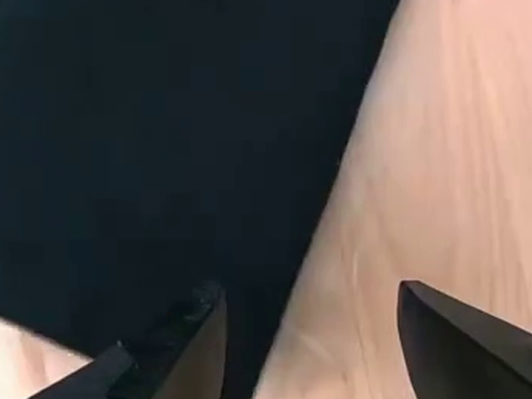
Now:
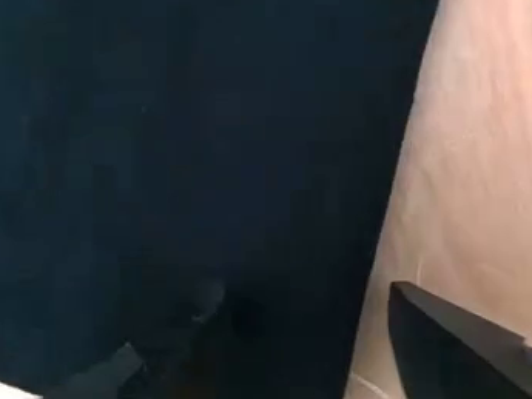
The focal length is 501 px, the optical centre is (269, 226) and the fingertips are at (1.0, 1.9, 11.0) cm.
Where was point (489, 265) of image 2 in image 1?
[411, 251]
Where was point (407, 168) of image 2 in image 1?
[354, 172]
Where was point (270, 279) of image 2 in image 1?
[237, 246]
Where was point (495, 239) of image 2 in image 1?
[417, 232]
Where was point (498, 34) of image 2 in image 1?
[431, 75]
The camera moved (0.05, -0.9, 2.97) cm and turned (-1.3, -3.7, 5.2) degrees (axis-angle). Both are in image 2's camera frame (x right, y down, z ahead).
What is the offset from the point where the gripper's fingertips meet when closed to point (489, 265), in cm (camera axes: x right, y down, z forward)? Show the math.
Same point in image 1: (411, 251)
Lens distortion: small
Without the rotation = (411, 251) rotated by (1.3, 3.7, -5.2) degrees = (448, 225)
Parallax in x = 448 - 489 = -41 px
Pixels from centre = 448 - 269 = 179 px
Depth = (focal length * move right - pixels from centre * move ahead) / parallax = (501 * 0.05 - 179 * 2.97) / (-41) = (25.05 - 531.63) / (-41) = -506.58 / (-41) = 12.4 cm
Right of the camera = (x - centre x) * depth / focal length = (489 - 269) * 12.4 / 501 = 5.4 cm
Down from the camera = (y - centre y) * depth / focal length = (265 - 226) * 12.4 / 501 = 1.0 cm
Offset = (right, down, depth) - fingertips = (5.4, 1.0, 12.4) - (1.0, 1.9, 11.0) = (4.4, -0.9, 1.4) cm
If I closed now, would that point be between the fingertips? no
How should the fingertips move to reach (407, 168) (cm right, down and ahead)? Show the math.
Same point in image 1: (354, 172)
Lens distortion: small
Without the rotation = (354, 172) rotated by (1.3, 3.7, -5.2) degrees = (382, 151)
Parallax in x = 382 - 407 = -25 px
Pixels from centre = 382 - 269 = 113 px
Depth = (focal length * move right - pixels from centre * move ahead) / parallax = (501 * 0.05 - 113 * 2.97) / (-25) = (25.05 - 335.61) / (-25) = -310.56 / (-25) = 12.4 cm
Right of the camera = (x - centre x) * depth / focal length = (407 - 269) * 12.4 / 501 = 3.4 cm
Down from the camera = (y - centre y) * depth / focal length = (168 - 226) * 12.4 / 501 = -1.4 cm
Offset = (right, down, depth) - fingertips = (3.4, -1.4, 12.4) - (1.0, 1.9, 11.0) = (2.4, -3.3, 1.4) cm
If I closed now, would that point be between the fingertips? no
